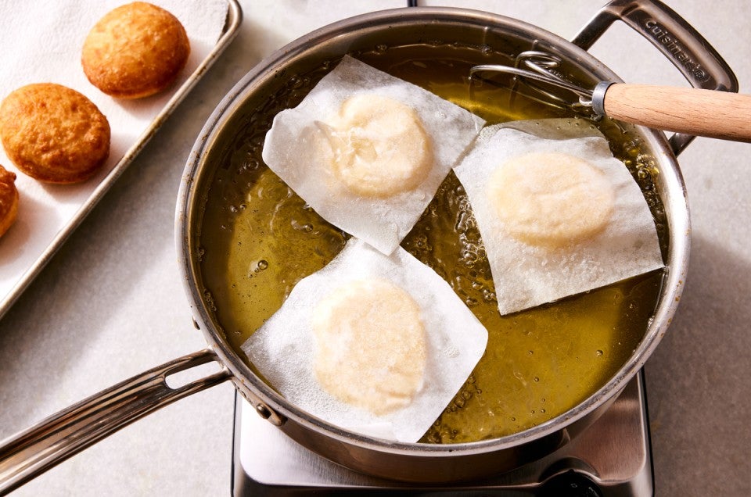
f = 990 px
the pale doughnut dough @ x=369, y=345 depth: 55.5 centimetres
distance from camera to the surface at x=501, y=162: 60.0 centimetres
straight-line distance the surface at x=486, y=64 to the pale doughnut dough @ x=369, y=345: 19.6 centimetres
